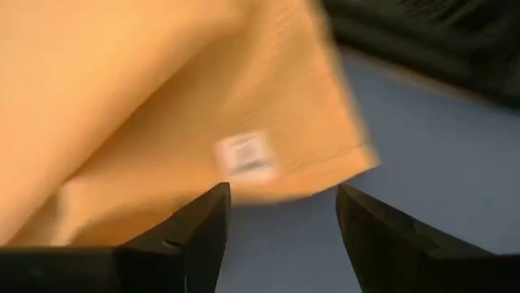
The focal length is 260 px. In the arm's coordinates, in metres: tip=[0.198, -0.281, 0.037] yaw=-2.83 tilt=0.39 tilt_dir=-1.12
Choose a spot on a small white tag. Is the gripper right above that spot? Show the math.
Small white tag: at (246, 159)
Going straight down, the gripper lands at: (284, 185)
Offset right in the picture ≈ -0.020 m
Offset up in the picture ≈ 0.014 m
Picture right, in the arm's axes = (cos(yaw), sin(yaw)) = (cos(-2.83), sin(-2.83)) = (-0.952, -0.307)
Picture up, in the arm's axes = (-sin(yaw), cos(yaw)) = (0.307, -0.952)
Move = offset right × picture right + offset up × picture up = -0.020 × (-0.952, -0.307) + 0.014 × (0.307, -0.952) = (0.023, -0.007) m
Goal = tip + move = (0.198, -0.281) + (0.023, -0.007) = (0.221, -0.288) m
Length of the move = √(0.023² + (-0.007)²) = 0.024 m
Lined up (within 0.02 m)? 0.024 ≥ 0.02, so no
